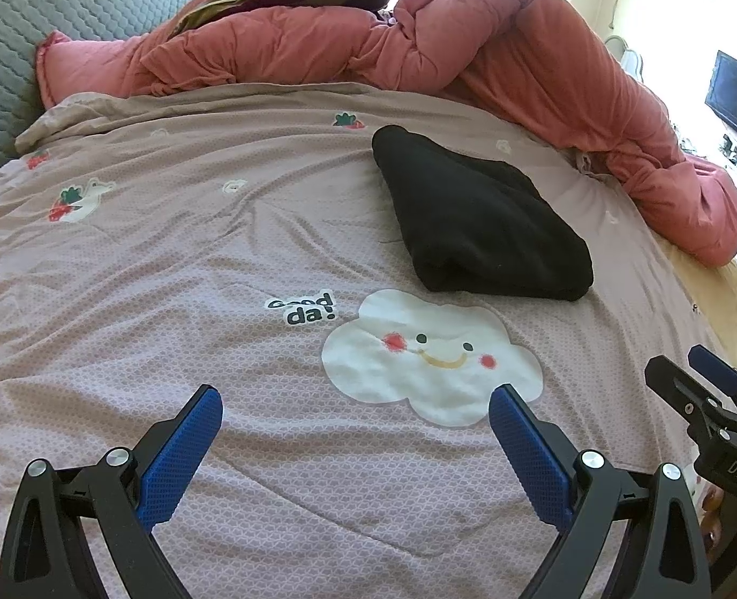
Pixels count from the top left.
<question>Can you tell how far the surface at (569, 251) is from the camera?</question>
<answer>~26.6 centimetres.</answer>
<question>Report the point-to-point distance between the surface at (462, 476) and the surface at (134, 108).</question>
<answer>~72.1 centimetres.</answer>
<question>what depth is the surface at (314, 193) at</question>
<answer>~33.9 centimetres.</answer>
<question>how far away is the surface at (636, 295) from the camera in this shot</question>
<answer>~31.0 centimetres.</answer>
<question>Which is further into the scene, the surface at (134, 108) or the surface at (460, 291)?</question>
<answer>The surface at (134, 108).</answer>
